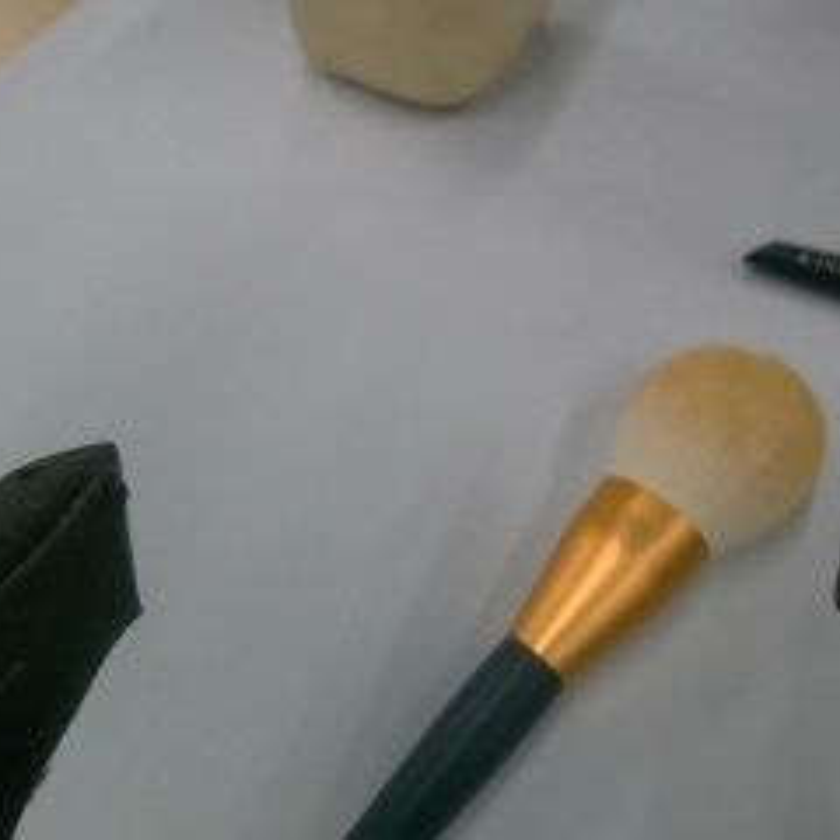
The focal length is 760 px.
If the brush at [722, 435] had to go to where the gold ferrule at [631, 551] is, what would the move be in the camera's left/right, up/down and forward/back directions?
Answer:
left by 0.9 in, then down by 1.0 in, then back by 0.2 in
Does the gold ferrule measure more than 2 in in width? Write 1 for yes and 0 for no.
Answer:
0
